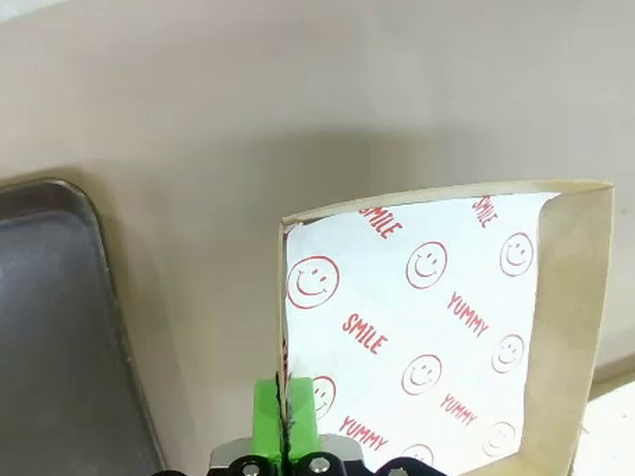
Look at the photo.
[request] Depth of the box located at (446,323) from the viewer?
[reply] The box located at (446,323) sits about 184 mm away.
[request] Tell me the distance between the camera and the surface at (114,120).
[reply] About 269 mm from the camera.
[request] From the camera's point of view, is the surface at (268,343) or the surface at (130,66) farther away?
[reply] My answer is the surface at (268,343).
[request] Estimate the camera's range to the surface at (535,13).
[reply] The depth is 276 mm.
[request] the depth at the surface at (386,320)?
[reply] The depth is 170 mm.
